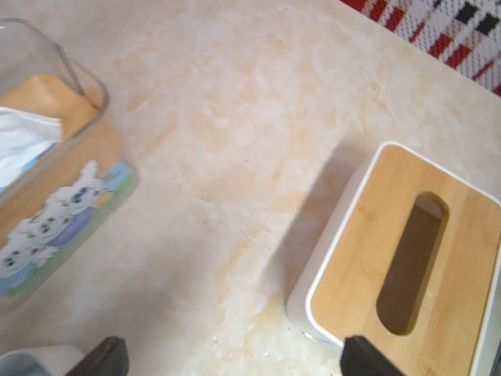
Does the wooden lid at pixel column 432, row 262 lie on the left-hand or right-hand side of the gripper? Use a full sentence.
From the hand's current position, the wooden lid at pixel column 432, row 262 is to the right.

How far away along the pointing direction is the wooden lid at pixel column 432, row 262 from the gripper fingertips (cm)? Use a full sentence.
Measured along the approach axis, the fingertips are short of the wooden lid at pixel column 432, row 262 by 10.4cm.

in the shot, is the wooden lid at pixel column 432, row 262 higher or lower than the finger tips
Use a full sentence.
In the shot, the wooden lid at pixel column 432, row 262 appears higher than the finger tips.

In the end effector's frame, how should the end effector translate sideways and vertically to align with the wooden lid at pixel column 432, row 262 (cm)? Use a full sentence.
The sideways and vertical offset from the gripper's axis to the wooden lid at pixel column 432, row 262 is 15.5cm right and 4.6cm down.

